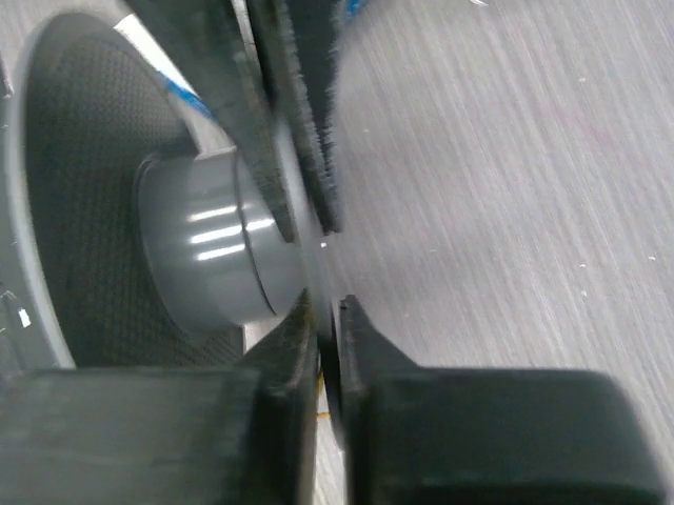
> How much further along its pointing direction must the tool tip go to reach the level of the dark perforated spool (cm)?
4.1cm
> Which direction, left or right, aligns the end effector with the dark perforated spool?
left
